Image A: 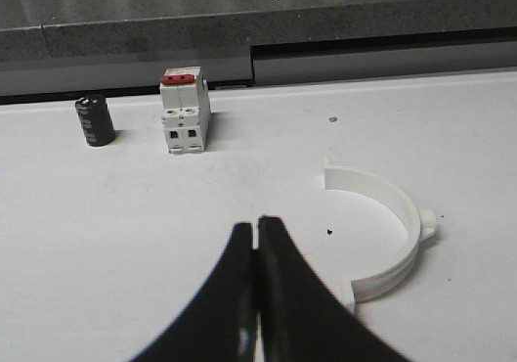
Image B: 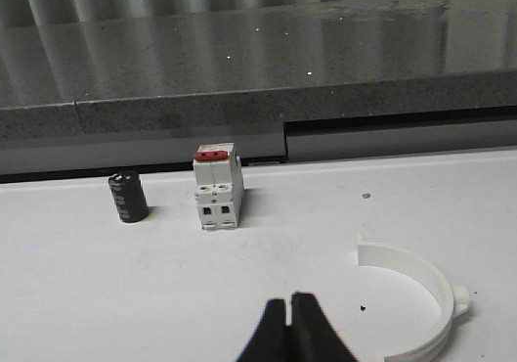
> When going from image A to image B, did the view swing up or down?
Up
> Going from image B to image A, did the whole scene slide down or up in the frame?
Up
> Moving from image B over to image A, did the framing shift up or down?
Down
